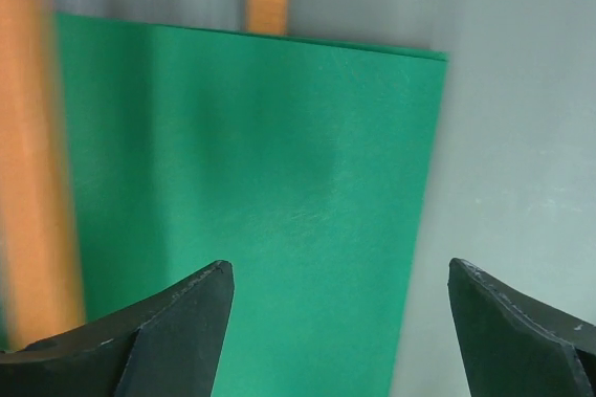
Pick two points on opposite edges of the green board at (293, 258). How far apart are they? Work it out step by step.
Real span ~ 19.8 cm
Opposite edges: (79, 236), (409, 270)
Span in the image = sqrt((409 - 79)**2 + (270 - 236)**2) = 332 px
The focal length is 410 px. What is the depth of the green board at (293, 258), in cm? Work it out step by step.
Depth = focal length * real span / span in the image = 410 * 19.8 / 332 = 24.5 cm
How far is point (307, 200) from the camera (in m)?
0.244
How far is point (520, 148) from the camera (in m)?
0.258
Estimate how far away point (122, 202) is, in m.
0.224
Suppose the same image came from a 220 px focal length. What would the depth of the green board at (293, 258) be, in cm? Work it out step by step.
Depth = focal length * real span / span in the image = 220 * 19.8 / 332 = 13.1 cm
